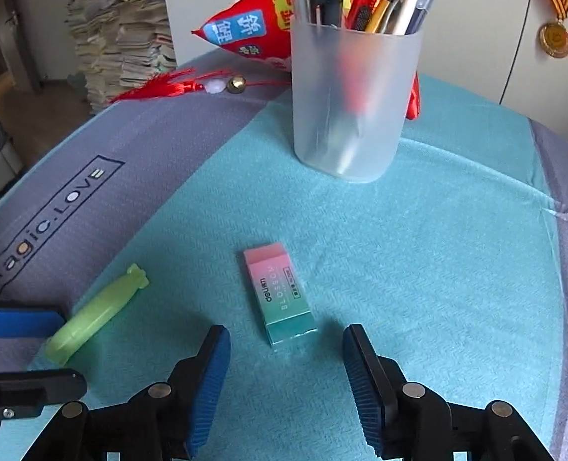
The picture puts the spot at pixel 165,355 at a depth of 119 millimetres.
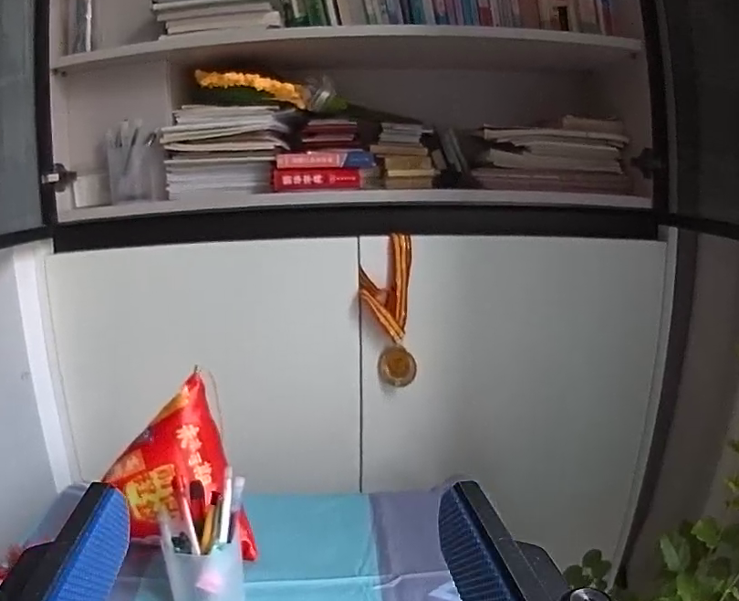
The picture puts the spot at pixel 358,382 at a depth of 883 millimetres.
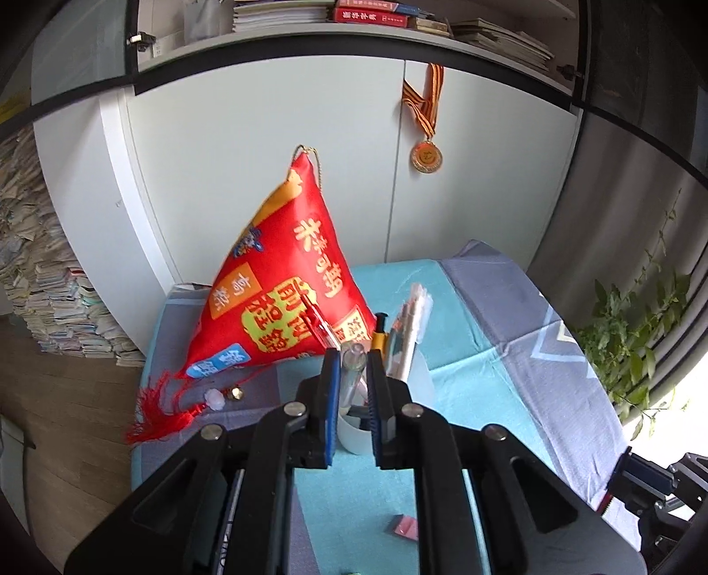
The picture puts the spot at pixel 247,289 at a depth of 198 millimetres.
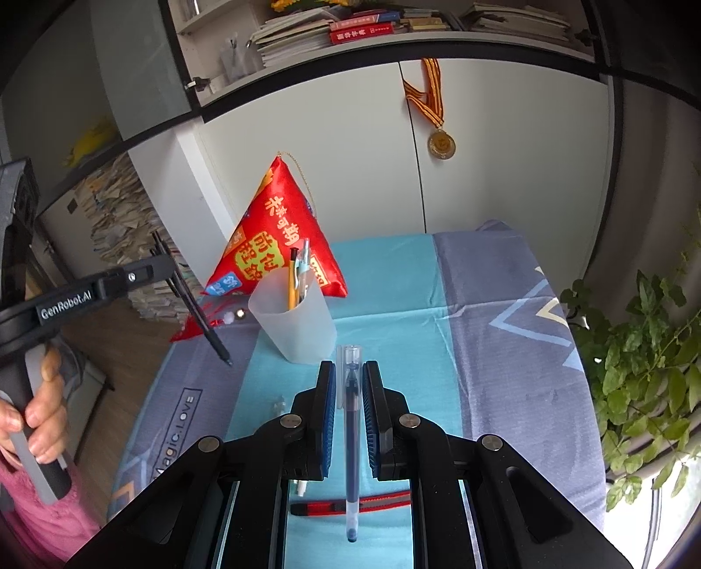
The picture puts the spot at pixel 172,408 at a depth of 294 millimetres.
